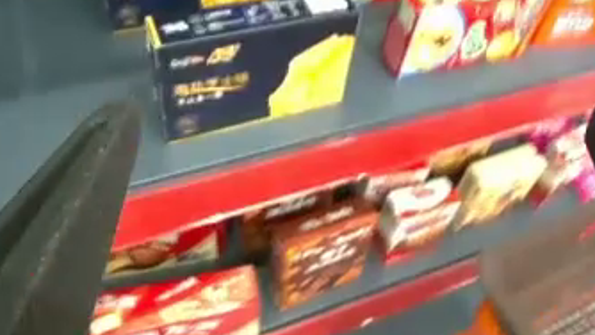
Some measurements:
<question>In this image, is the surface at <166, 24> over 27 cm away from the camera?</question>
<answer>Yes.</answer>
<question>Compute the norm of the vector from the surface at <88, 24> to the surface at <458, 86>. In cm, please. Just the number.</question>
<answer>34.3</answer>
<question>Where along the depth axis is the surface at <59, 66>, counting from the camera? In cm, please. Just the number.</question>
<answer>50.7</answer>
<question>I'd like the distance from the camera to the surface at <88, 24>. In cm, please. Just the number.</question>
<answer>53.9</answer>
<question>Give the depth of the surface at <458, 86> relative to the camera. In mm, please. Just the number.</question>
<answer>534</answer>
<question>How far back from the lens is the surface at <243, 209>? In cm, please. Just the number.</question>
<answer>48.2</answer>
